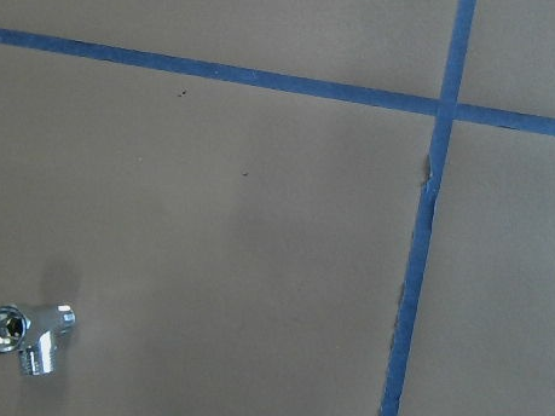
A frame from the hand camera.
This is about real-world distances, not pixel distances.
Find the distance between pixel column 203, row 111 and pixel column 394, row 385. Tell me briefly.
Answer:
~20.0 centimeters
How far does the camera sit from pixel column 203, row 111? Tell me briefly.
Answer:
Depth: 35.1 centimeters.
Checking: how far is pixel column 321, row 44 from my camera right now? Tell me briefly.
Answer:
Close to 34.8 centimeters.
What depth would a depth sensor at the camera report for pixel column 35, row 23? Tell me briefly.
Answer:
About 36.9 centimeters from the camera.
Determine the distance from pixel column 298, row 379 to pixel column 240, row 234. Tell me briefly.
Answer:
Around 9.3 centimeters.
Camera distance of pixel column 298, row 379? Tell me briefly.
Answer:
I'd estimate 32.6 centimeters.
